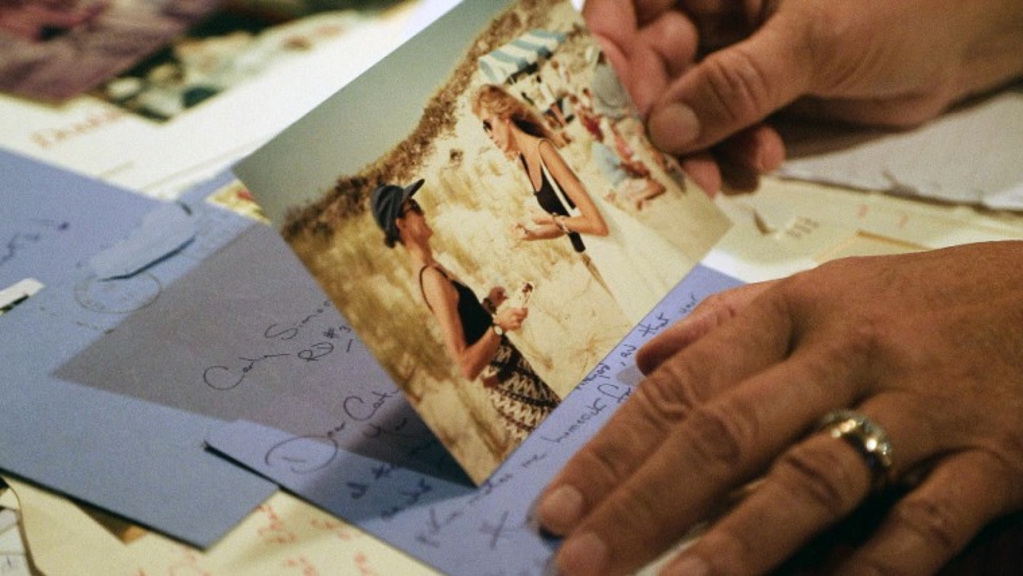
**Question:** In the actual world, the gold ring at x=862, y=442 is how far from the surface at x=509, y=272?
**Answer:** 4.1in

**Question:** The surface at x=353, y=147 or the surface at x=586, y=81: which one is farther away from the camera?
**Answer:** the surface at x=586, y=81

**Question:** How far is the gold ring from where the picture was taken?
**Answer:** 9.0in

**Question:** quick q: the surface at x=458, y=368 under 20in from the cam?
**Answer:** yes

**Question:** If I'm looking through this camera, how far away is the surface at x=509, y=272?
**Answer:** 11.0in

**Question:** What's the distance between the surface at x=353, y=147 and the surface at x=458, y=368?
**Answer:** 2.6in

